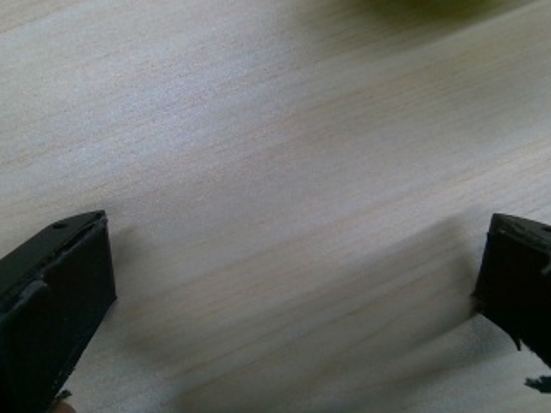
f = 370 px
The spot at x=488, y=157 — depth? 0.102 metres
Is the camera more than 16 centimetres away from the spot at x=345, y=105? no
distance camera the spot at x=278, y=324 0.096 metres
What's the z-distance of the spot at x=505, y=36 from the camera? 0.105 metres
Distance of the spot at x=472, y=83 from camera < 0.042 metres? no
